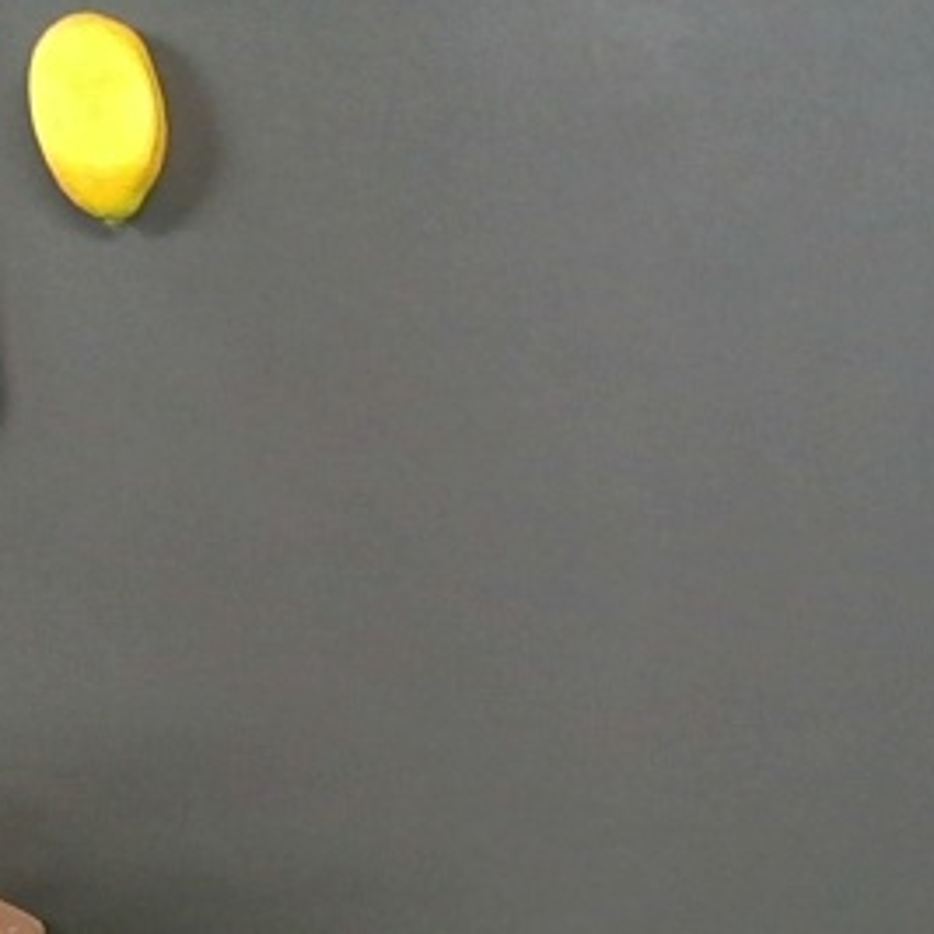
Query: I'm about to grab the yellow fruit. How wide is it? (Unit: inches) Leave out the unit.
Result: 2.2
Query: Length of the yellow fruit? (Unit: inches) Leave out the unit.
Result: 3.4
